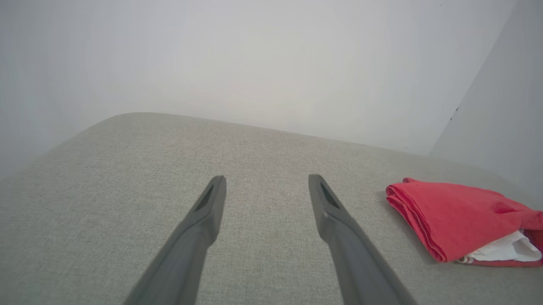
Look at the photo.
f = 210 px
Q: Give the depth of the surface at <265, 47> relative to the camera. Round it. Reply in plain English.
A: About 59 centimetres.
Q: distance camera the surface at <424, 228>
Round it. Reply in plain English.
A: The camera is 26 centimetres from the surface at <424, 228>.
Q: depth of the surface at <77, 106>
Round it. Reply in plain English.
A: It's about 64 centimetres away.
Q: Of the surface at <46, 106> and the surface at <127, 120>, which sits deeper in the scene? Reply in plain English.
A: The surface at <46, 106> is the farther one.
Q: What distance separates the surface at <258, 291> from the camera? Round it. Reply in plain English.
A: Roughly 19 centimetres.
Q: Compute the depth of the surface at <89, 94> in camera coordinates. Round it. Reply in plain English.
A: Approximately 62 centimetres.
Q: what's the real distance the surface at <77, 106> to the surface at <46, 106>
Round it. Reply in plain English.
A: My estimate is 11 centimetres.
